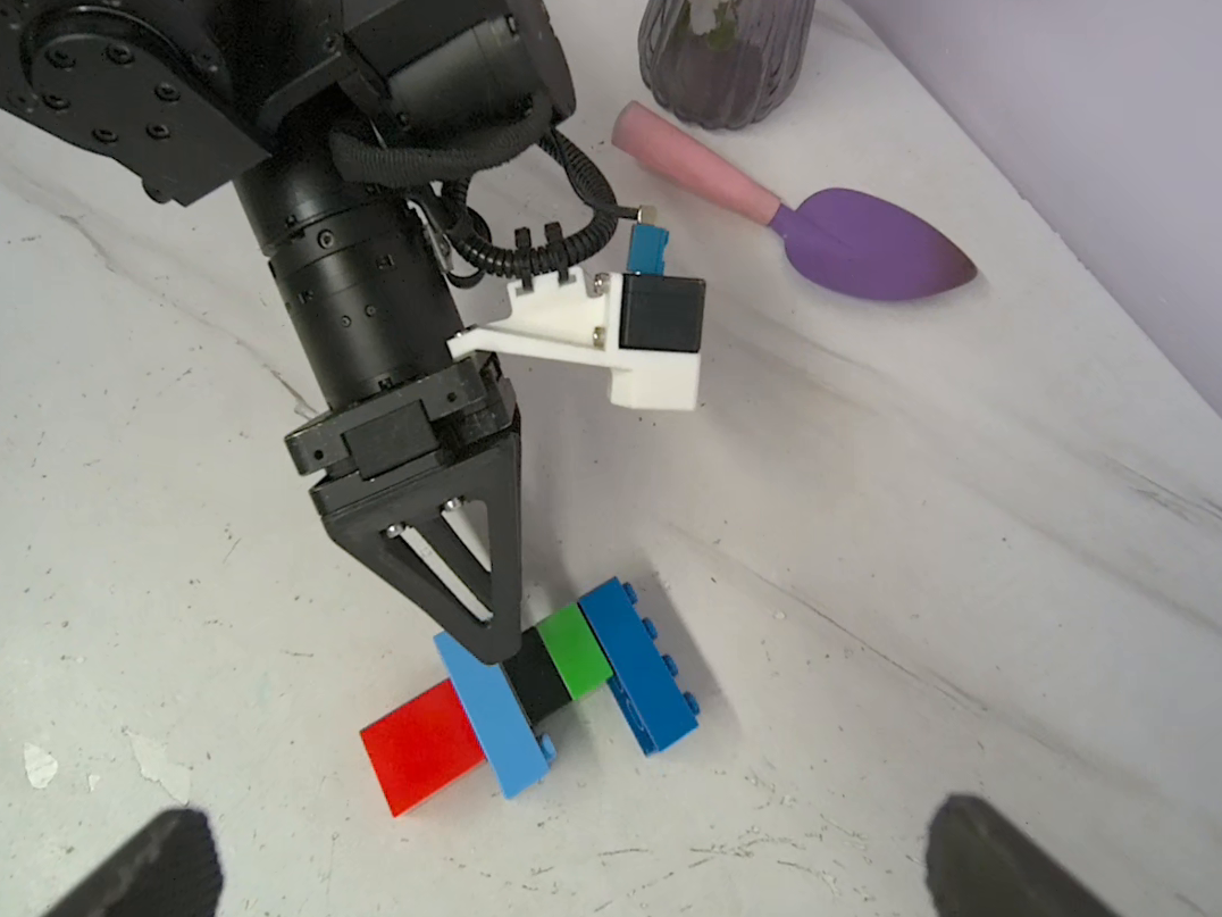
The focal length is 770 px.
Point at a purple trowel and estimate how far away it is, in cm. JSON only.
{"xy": [862, 248], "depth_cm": 43.4}
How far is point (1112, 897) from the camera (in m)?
0.315
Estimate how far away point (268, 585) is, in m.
0.346
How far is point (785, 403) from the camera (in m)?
0.401
